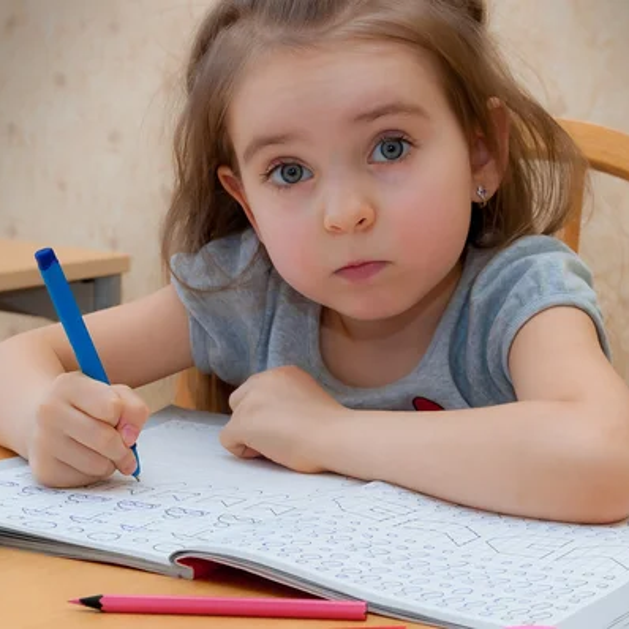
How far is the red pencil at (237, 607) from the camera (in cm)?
53.3
